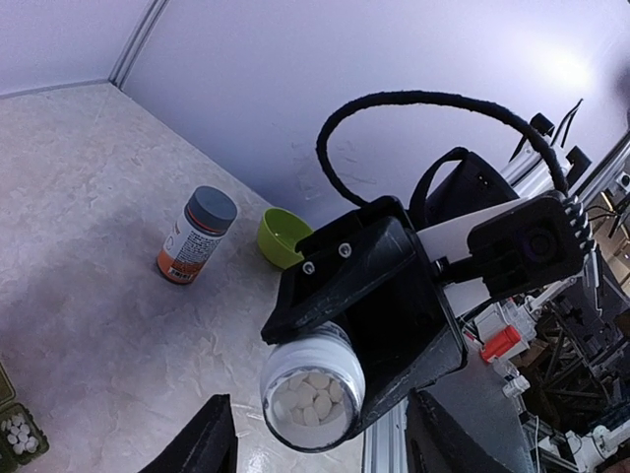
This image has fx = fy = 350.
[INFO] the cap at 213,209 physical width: 5cm.
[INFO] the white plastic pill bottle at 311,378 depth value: 8cm.
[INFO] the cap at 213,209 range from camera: 34cm.
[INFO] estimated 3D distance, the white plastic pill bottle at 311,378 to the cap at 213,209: 28cm.
